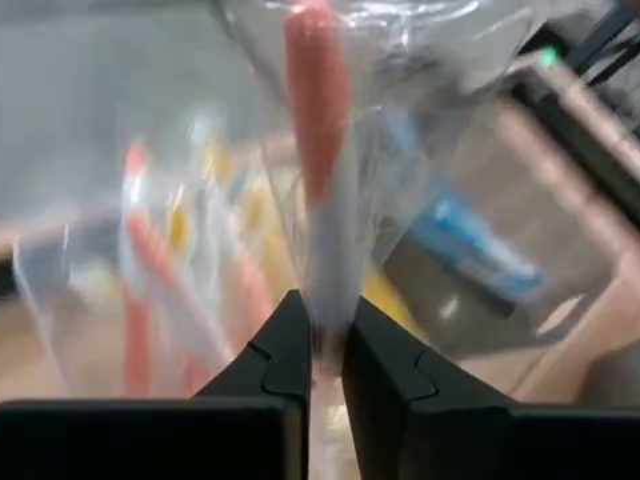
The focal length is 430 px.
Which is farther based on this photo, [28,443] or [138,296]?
[138,296]

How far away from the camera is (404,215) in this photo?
0.343 meters

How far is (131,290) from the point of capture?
181mm

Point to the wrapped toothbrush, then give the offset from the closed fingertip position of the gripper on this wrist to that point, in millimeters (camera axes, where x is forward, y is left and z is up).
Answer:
(319, 288), offset (-23, 1, 10)

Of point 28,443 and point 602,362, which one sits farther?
point 602,362

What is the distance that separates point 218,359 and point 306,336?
0.123 meters

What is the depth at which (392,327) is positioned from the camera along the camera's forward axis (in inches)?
3.33

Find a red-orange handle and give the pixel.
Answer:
(312,147)

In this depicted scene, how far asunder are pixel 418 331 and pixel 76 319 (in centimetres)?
23.3

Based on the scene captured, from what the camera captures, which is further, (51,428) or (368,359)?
(368,359)

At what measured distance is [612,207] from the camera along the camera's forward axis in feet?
1.822

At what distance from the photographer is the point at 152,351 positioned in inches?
7.33

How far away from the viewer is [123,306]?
0.190 m

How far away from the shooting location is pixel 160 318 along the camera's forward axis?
18.3cm

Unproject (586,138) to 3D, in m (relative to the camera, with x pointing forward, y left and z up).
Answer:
(0.588, -0.343, 0.132)

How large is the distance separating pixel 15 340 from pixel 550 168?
0.559m

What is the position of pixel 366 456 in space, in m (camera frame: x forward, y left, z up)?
(0.076, -0.008, -0.038)

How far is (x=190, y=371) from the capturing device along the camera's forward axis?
187 millimetres

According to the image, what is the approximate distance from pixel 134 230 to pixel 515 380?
0.315m
